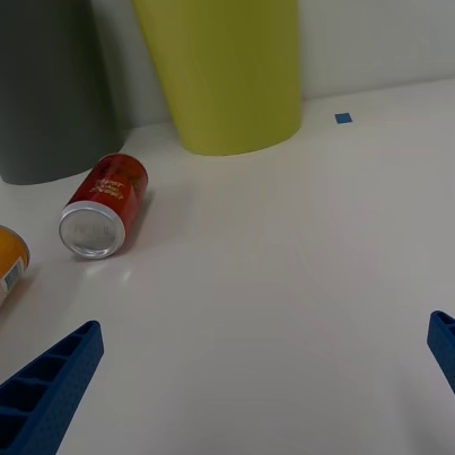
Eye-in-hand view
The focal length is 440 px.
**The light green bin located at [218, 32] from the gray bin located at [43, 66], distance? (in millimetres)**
194 mm.

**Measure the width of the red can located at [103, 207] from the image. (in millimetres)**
53 mm.

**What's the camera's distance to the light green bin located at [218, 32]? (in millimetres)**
440 mm.

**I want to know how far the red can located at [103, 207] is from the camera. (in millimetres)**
335 mm.

